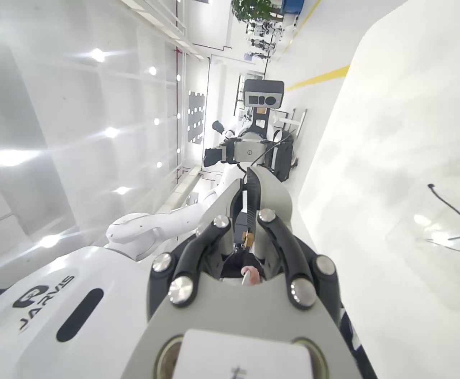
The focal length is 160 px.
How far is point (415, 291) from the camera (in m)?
0.21
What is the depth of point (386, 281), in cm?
25.2
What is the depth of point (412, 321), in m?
0.21
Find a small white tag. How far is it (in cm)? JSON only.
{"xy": [208, 354], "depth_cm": 4.6}
